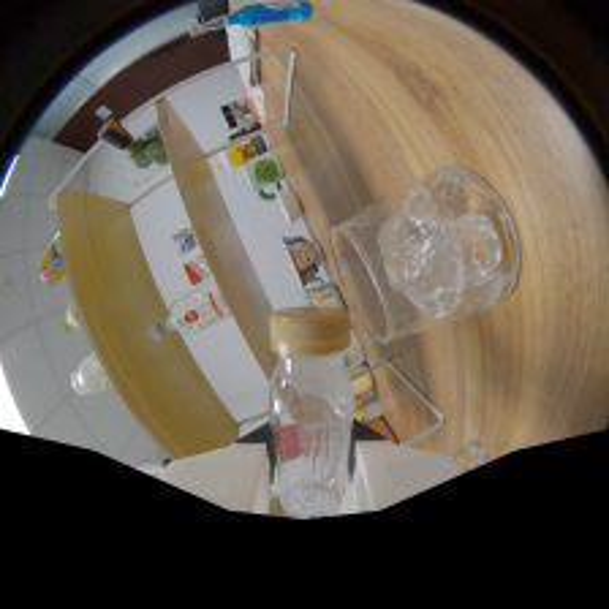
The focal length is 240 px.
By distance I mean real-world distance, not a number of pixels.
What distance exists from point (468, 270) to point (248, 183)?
6.876 ft

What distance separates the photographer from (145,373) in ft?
0.782

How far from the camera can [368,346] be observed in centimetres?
54.5

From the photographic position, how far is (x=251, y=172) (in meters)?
0.542

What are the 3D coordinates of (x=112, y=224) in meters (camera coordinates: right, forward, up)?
(-0.294, 0.256, 0.126)

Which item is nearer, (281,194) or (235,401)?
(281,194)

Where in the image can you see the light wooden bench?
[517, 123]

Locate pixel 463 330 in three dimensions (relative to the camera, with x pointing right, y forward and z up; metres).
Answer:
(0.124, 0.154, -0.019)

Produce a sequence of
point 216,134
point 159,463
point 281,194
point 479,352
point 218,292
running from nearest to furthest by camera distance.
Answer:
point 479,352, point 218,292, point 159,463, point 281,194, point 216,134

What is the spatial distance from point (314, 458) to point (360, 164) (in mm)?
235

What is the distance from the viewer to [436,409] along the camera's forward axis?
0.846 ft

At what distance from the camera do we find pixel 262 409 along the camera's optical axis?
180.6 cm

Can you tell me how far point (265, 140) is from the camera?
543mm

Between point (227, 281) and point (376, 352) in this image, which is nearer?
point (227, 281)

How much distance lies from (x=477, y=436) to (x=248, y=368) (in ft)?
7.078

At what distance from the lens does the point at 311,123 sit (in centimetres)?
23.6

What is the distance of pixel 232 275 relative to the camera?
0.189 m

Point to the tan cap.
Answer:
(311, 333)

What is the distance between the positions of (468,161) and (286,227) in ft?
6.409
